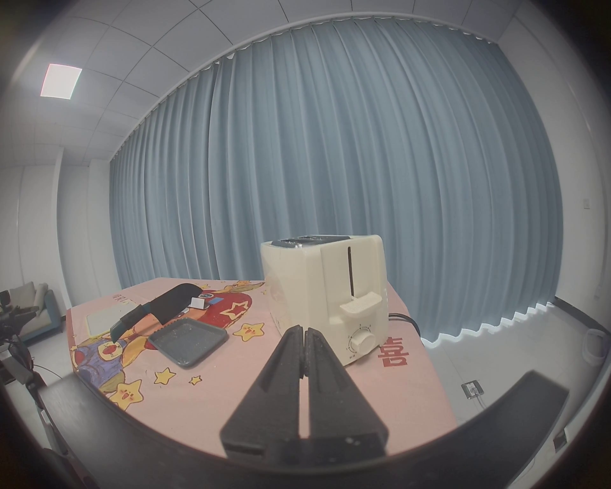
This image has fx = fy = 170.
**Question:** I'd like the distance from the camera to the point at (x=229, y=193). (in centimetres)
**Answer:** 114.0 cm

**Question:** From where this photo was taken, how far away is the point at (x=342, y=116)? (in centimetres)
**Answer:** 88.3 cm

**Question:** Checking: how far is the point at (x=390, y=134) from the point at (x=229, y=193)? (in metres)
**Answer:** 1.178 m

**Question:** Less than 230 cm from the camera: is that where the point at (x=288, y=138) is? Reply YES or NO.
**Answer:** YES

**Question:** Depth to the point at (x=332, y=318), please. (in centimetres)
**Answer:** 16.4 cm

